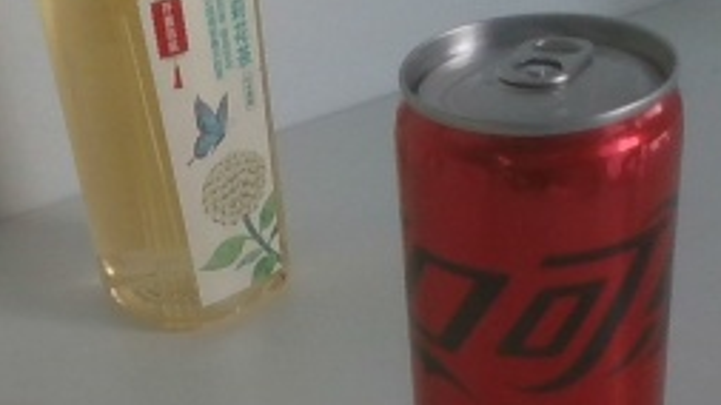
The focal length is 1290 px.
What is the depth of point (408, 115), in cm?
23.8
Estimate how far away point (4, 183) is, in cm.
54.9
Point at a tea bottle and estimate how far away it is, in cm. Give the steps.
Position in the image: (172, 115)
Opposite edges: (68, 119), (266, 78)
Apparent span = sqrt((266 - 68)^2 + (119 - 78)^2) = 202 px
Actual span: about 6.7 cm
Distance = focal length * actual span / apparent span = 1290 * 6.7 / 202 = 42.8 cm
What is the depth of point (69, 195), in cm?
56.5
